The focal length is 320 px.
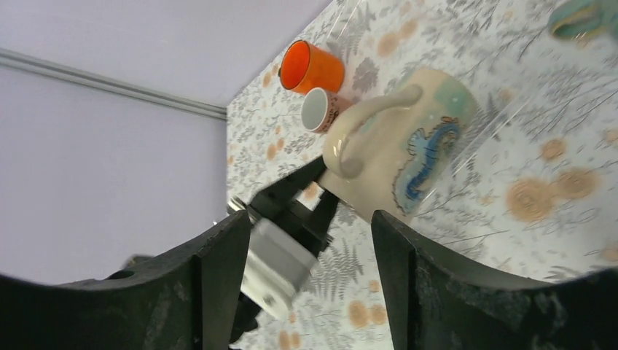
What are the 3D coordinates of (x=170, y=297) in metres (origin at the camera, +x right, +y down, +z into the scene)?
(-0.031, 0.026, 0.069)

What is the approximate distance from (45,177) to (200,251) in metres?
0.846

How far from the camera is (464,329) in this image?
0.061 m

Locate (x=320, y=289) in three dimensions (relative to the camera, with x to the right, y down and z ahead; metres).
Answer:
(0.015, 0.198, 0.559)

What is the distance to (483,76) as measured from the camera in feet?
1.247

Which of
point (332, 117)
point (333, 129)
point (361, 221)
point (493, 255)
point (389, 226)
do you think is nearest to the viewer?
point (389, 226)

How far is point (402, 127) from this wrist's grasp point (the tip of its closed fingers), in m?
0.144

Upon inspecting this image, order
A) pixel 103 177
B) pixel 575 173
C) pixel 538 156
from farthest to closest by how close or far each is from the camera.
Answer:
1. pixel 103 177
2. pixel 538 156
3. pixel 575 173

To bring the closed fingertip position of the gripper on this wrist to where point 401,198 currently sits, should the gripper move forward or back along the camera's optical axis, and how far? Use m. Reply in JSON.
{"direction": "forward", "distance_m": 0.103}

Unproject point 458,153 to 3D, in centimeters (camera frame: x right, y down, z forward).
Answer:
(18.3, -3.2, 39.3)

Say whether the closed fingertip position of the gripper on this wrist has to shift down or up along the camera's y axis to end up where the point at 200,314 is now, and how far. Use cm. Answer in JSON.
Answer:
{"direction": "down", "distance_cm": 1.9}

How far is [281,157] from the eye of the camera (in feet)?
2.329

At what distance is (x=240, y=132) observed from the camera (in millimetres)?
897

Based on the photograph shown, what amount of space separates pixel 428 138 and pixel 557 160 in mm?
161

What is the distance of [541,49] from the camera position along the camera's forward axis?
1.098 ft

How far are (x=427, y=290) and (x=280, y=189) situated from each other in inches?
6.82

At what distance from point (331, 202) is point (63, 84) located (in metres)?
0.851

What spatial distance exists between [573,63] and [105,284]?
41.5cm

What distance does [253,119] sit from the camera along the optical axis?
84.1 cm

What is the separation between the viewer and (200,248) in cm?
9.5

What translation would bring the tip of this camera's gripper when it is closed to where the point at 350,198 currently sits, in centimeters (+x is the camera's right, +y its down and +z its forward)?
(3.1, -0.2, 10.2)

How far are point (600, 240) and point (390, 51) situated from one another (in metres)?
0.364

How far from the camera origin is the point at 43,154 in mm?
718

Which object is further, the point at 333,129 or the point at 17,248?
the point at 17,248

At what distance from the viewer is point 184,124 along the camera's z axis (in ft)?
3.081

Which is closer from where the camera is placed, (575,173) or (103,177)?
(575,173)

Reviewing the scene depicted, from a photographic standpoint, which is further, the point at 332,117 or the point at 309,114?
the point at 309,114
